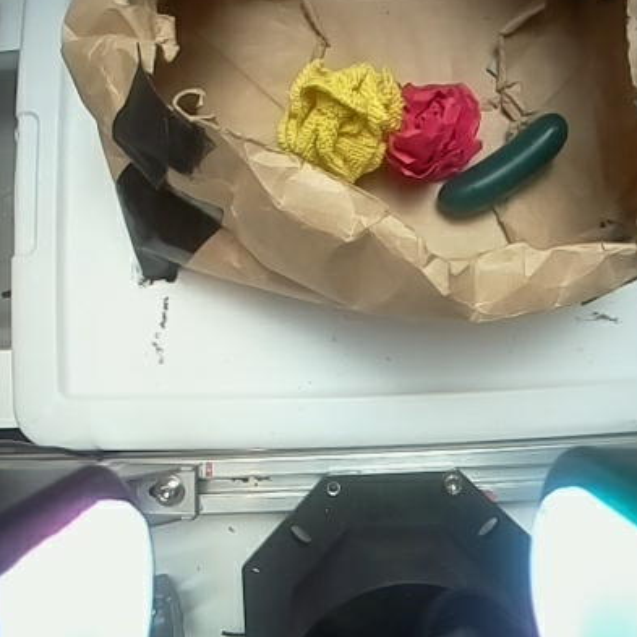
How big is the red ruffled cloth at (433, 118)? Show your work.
Physical size ~ 4.8 cm
Edge pixels: (432, 84), (435, 181)
Apparent size = sqrt((435 - 432)**2 + (181 - 84)**2) = 97 px
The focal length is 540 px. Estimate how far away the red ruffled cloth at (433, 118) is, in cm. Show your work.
Depth = focal length * physical size / apparent size = 540 * 4.8 / 97 = 26.7 cm
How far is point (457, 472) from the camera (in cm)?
26.7
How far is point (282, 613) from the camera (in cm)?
25.9
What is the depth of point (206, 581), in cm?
28.1
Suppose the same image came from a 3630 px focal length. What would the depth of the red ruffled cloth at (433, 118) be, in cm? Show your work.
Depth = focal length * physical size / apparent size = 3630 * 4.8 / 97 = 179.6 cm
